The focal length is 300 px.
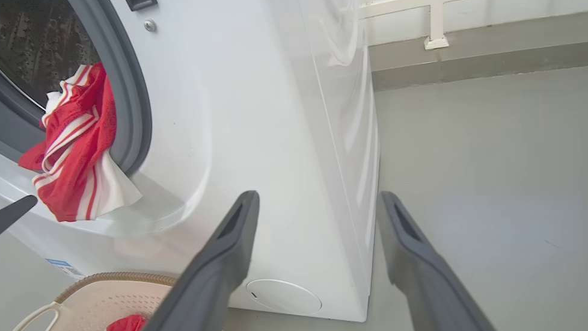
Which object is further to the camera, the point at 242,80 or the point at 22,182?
the point at 22,182

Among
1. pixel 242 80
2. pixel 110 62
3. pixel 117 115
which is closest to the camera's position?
pixel 242 80

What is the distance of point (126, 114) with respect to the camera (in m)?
0.255

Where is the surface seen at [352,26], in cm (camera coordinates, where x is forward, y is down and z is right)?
(37.2, -18.0, 7.5)

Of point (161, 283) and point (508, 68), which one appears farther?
point (508, 68)

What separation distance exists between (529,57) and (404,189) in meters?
0.506

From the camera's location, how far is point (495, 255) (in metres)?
0.425

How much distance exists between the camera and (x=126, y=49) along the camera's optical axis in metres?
0.218

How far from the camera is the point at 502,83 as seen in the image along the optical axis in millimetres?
712

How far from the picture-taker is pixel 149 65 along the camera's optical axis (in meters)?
0.220

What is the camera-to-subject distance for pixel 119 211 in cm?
37.4

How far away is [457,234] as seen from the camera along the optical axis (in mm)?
468

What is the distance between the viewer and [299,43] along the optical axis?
0.610 feet

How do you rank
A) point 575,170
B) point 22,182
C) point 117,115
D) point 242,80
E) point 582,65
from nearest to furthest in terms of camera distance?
point 242,80 → point 117,115 → point 22,182 → point 575,170 → point 582,65

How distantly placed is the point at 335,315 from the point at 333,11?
0.359 meters

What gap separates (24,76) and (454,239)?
2.247 ft

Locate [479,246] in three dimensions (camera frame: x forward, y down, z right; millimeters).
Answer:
(442, 123, 282)

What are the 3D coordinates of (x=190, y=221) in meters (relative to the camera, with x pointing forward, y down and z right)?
(0.315, 0.058, -0.107)

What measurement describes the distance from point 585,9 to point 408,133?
25.92 inches

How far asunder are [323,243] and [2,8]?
0.556 meters

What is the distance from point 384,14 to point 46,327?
0.963 m

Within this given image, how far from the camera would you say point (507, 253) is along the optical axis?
421 millimetres

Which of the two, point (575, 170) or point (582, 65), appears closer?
point (575, 170)
